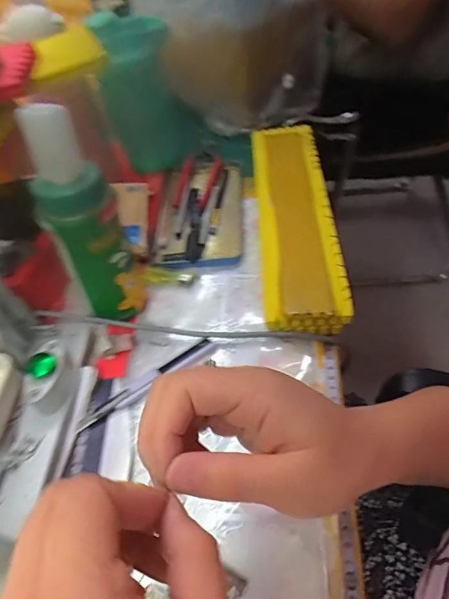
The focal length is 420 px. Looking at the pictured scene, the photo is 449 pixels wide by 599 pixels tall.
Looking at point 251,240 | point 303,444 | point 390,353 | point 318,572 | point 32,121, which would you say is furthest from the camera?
point 390,353

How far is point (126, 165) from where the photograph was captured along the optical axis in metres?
0.591

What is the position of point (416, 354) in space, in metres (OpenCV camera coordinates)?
(0.552, 0.158, 1.199)

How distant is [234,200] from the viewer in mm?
528

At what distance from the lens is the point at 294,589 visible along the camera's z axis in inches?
10.40

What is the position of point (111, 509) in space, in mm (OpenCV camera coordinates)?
(-37, 68, 136)

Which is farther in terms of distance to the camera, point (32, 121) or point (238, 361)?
point (238, 361)

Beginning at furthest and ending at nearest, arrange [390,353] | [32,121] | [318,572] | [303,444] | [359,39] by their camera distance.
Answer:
[390,353]
[359,39]
[32,121]
[318,572]
[303,444]

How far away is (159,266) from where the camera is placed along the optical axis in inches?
18.18

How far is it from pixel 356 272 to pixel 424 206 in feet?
1.376

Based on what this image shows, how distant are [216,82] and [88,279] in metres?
0.338

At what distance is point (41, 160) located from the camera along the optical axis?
0.326 meters

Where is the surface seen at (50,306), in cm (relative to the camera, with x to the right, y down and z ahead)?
(-17.9, 0.7, 43.9)

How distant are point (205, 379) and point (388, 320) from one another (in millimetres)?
1123

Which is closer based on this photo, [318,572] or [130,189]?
[318,572]

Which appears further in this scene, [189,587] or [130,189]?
[130,189]

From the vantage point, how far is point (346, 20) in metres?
0.645

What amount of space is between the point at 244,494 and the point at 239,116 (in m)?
0.536

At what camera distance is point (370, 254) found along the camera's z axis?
119.2 cm

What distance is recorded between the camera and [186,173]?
1.886 feet

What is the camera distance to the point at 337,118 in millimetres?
586

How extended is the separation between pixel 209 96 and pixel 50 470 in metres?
0.490

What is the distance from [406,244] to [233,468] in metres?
1.123
